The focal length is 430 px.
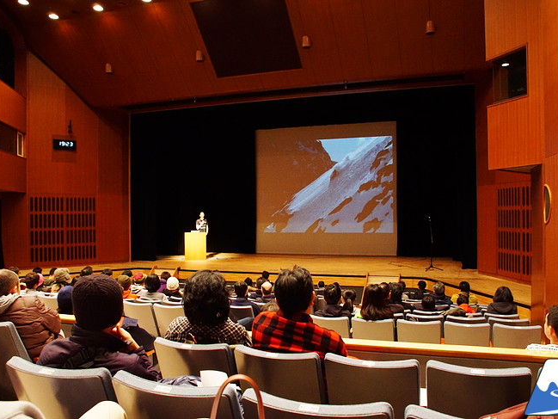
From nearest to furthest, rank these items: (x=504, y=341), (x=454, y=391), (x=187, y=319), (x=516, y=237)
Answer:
1. (x=454, y=391)
2. (x=187, y=319)
3. (x=504, y=341)
4. (x=516, y=237)

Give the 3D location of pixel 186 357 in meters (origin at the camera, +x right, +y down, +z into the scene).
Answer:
(-0.41, 0.65, 1.91)

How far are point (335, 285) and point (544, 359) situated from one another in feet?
8.87

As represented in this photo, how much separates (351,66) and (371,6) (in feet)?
4.38

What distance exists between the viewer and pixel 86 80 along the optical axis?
35.3 ft

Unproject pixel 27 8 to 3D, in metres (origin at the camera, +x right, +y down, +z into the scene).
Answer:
(-5.36, -4.30, 9.33)

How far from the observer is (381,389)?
1.65m

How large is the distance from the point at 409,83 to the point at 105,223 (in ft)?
27.6

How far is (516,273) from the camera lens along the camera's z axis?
25.7 ft

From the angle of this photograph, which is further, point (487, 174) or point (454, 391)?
point (487, 174)

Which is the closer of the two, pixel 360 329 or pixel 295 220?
pixel 360 329

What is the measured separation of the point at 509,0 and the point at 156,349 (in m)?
6.74

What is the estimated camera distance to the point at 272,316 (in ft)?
6.42

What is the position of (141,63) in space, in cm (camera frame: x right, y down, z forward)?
(-319, -339, 1007)

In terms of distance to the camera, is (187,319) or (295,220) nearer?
(187,319)

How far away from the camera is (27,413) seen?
31.6 inches

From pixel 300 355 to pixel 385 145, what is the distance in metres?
10.6

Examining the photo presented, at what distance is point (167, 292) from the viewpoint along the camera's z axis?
19.1 ft

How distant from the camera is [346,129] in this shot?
11906 millimetres

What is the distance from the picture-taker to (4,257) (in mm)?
10361

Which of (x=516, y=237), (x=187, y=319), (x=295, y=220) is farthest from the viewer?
(x=295, y=220)

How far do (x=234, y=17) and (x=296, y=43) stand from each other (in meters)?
1.36

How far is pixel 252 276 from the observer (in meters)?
9.04
